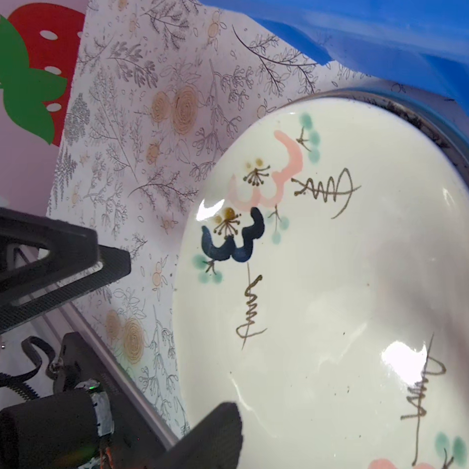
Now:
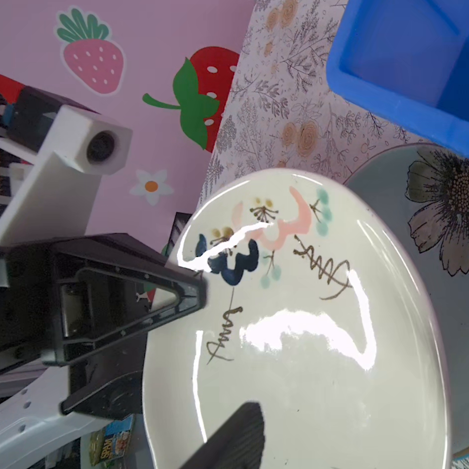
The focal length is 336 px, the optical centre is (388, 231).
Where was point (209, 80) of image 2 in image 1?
[46, 49]
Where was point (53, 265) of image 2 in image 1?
moved
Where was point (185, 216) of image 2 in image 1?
hidden
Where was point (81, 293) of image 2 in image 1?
moved
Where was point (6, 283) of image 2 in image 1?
moved
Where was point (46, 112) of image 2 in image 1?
moved
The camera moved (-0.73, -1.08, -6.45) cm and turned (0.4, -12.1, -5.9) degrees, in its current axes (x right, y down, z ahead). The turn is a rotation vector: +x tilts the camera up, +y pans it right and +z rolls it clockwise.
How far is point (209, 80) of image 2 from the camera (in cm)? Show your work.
Match in image 1: (46, 49)
Lens distortion: small, but non-square pixels can throw off triangulation
Estimated depth ~ 56.3 cm
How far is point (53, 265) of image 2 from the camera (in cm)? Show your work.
Match in image 1: it moved, so can't triangulate
Estimated depth ~ 18.4 cm
